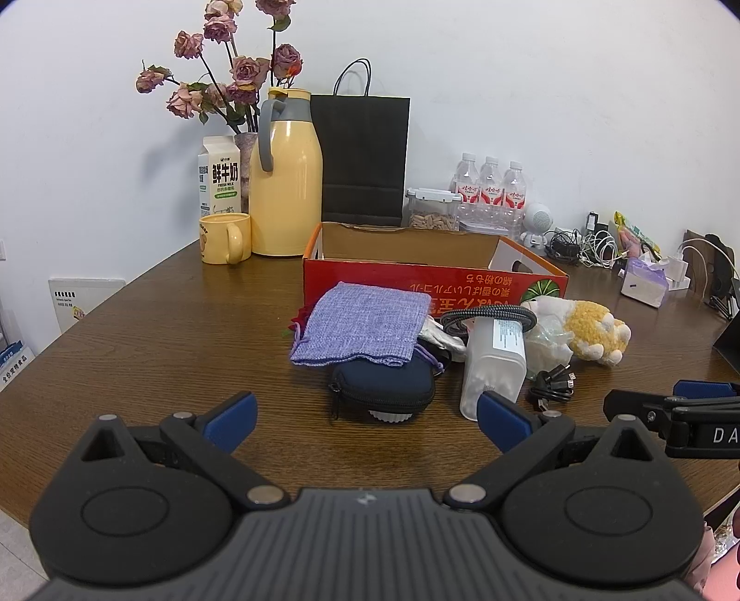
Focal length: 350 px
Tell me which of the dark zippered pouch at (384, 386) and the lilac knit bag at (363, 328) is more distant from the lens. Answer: lilac knit bag
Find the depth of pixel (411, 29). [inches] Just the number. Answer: 25.4
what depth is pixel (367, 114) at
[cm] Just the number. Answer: 64.6
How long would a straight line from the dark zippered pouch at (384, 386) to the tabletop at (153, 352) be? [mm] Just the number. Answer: 244
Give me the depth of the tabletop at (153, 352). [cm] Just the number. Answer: 30.3
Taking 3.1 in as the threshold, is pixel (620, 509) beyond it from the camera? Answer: No
